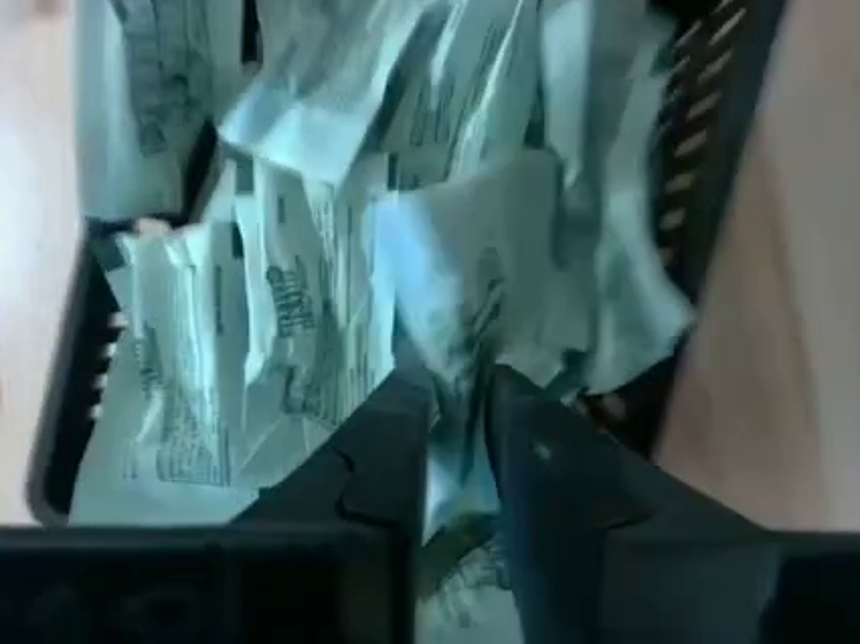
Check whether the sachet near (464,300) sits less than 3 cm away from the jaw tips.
yes
